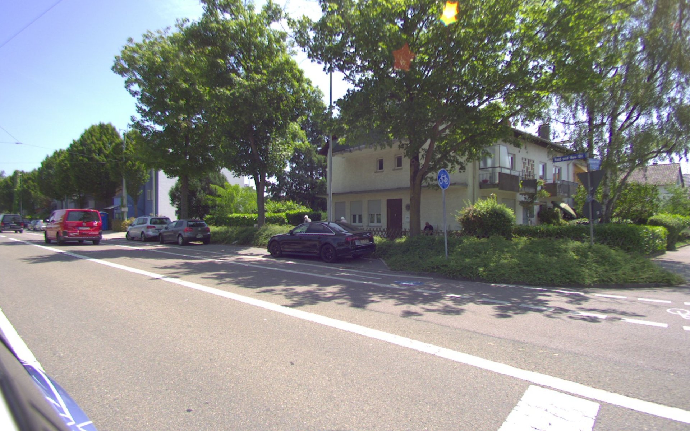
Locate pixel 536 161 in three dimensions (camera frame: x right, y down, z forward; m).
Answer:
(13.48, -3.55, 24.62)

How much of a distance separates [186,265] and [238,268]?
1.79 meters

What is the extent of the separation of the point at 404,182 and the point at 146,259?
14653mm

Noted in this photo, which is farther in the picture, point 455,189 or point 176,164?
point 176,164

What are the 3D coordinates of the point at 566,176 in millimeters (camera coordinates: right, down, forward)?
(18050, -2881, 28473)

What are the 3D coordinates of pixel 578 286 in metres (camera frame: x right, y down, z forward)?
(5.77, 1.70, 8.68)

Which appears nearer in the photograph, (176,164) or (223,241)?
(223,241)

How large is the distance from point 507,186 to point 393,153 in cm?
705

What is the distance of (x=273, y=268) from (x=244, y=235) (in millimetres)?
9451

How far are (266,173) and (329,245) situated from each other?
8.67m

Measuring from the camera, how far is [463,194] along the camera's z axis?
19151 millimetres

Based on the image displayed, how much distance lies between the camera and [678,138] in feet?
44.5

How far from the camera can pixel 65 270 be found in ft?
33.1

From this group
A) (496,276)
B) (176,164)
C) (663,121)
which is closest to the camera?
(496,276)

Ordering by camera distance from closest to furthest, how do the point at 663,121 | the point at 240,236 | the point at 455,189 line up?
1. the point at 663,121
2. the point at 455,189
3. the point at 240,236

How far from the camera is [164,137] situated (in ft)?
84.2

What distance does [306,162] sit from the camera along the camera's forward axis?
41116 mm

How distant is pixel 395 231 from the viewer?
18.4m

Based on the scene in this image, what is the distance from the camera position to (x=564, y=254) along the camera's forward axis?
9.74 meters

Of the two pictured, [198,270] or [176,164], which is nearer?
[198,270]

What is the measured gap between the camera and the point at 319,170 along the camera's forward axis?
41.8 metres

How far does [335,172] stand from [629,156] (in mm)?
17476

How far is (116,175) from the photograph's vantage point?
39.9 m
